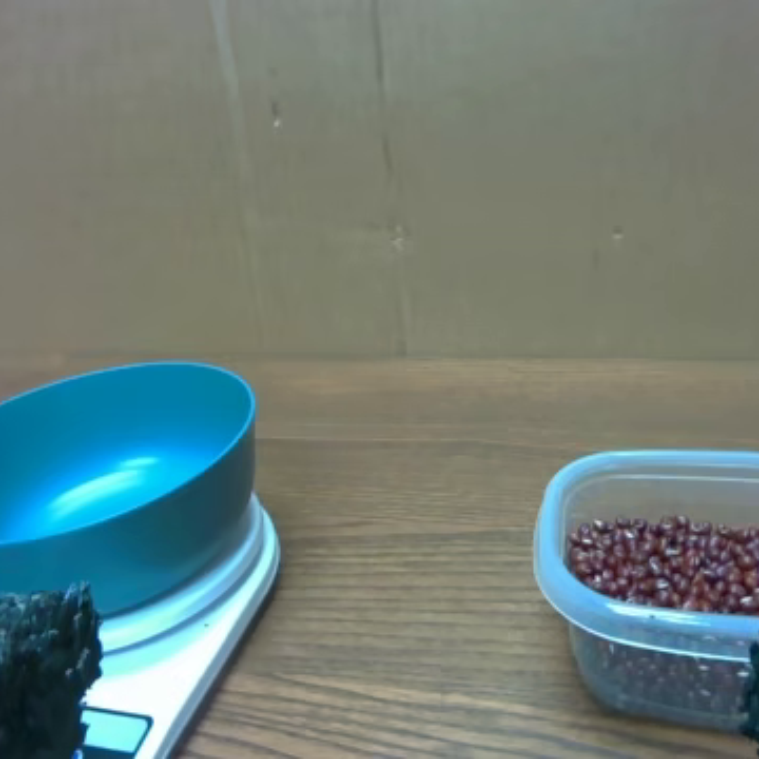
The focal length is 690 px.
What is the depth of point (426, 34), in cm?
53.7
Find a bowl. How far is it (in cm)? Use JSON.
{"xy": [87, 485], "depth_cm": 39.7}
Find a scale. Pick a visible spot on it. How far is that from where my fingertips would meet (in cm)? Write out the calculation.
Where the fingertips would meet: at (433, 627), depth ≈ 9.5 cm
Scale: at (171, 641), depth ≈ 31.3 cm
Ahead = object depth - fingertip depth = 31.3 - 9.5 = 21.8 cm
Right of the fingertips ≈ -12.1 cm
Down from the fingertips ≈ 8.7 cm
Total distance = √(ahead² + right² + down²) = √(21.8² + (-12.1)² + 8.7²) = 26.4 cm
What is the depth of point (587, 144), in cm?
54.5
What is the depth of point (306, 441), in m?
0.52
